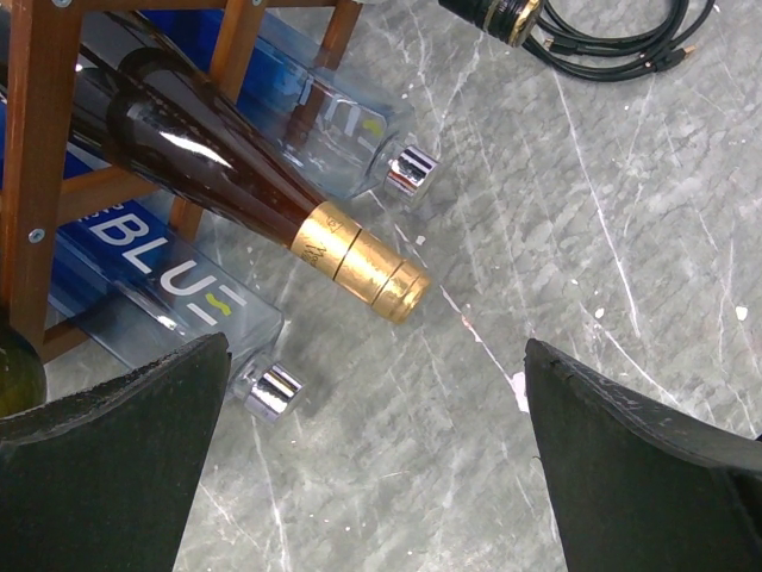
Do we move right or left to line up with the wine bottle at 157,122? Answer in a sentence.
The lateral correction needed for the wine bottle at 157,122 is to the left.
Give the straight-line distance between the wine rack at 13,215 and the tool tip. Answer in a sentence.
The Euclidean distance from the gripper fingertips to the wine rack is 173mm.
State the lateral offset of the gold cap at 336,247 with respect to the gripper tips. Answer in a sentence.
The lateral offset of the gold cap at 336,247 from the gripper fingertips is 22mm to the left.
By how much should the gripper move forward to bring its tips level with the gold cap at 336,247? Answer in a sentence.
Projected onto the approach axis, the distance from the fingertips to the gold cap at 336,247 comes to 81mm.
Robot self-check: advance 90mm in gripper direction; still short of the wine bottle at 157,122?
yes
